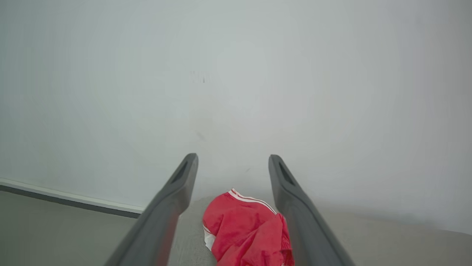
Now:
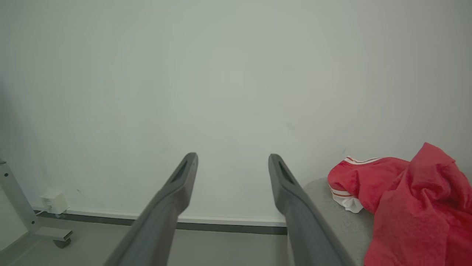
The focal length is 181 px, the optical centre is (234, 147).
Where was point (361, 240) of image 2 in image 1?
out of view
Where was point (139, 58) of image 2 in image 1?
[65, 29]
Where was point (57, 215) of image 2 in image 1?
out of view
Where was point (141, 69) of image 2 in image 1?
[67, 43]
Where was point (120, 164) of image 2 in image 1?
[37, 139]
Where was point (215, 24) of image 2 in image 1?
[161, 20]
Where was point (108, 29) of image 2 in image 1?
out of view
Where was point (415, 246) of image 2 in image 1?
out of view
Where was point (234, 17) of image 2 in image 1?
[186, 20]
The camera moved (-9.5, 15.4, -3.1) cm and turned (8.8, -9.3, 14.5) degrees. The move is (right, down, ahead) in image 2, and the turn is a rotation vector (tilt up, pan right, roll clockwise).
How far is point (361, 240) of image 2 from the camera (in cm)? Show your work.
Match in image 1: out of view, so can't triangulate
Estimated depth ≈ 27.3 cm
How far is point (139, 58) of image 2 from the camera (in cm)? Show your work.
Match in image 1: (65, 29)
Lens distortion: too large to triangulate
Estimated depth ≈ 53.4 cm
